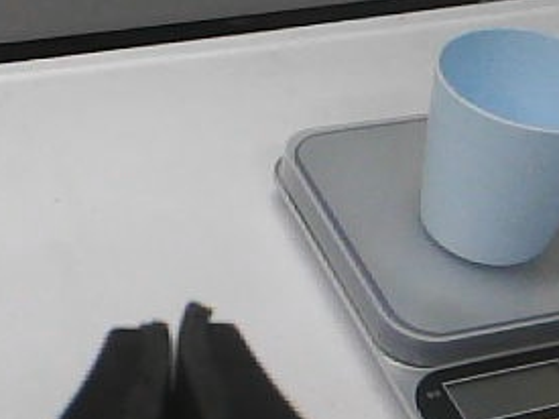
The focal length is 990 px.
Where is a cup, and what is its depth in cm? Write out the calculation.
Location: (527, 104)
Edges: (486, 262), (543, 35)
Apparent span = sqrt((543 - 486)**2 + (262 - 35)**2) = 234 px
Real span ~ 10.1 cm
Depth = focal length * real span / apparent span = 990 * 10.1 / 234 = 42.7 cm
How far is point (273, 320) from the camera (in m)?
0.454
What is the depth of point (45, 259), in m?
0.480
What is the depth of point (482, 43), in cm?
43.3
